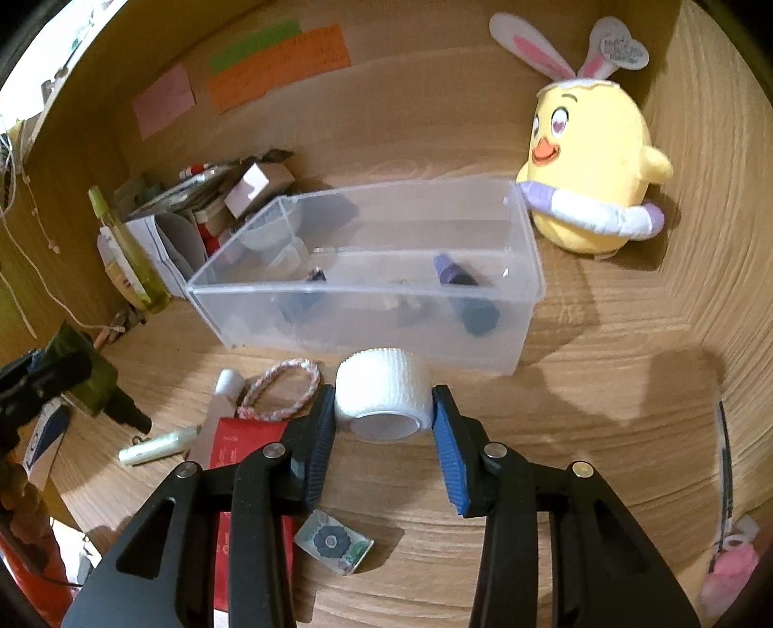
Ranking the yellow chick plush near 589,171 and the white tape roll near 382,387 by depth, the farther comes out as the yellow chick plush.
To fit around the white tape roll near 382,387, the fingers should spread 3.5 centimeters.
